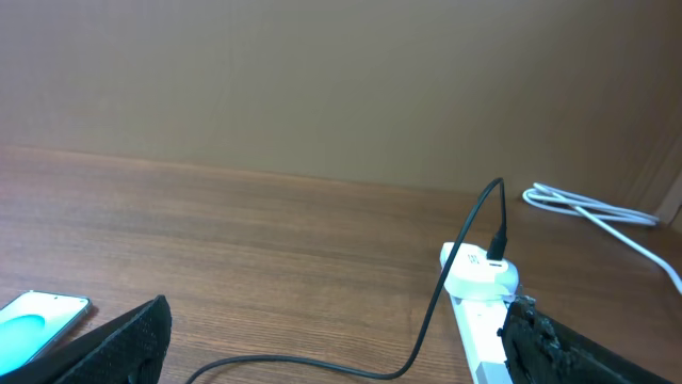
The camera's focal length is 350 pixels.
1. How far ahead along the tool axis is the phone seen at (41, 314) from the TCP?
155 millimetres.
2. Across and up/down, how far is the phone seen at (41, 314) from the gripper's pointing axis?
Left 262 millimetres; down 152 millimetres.
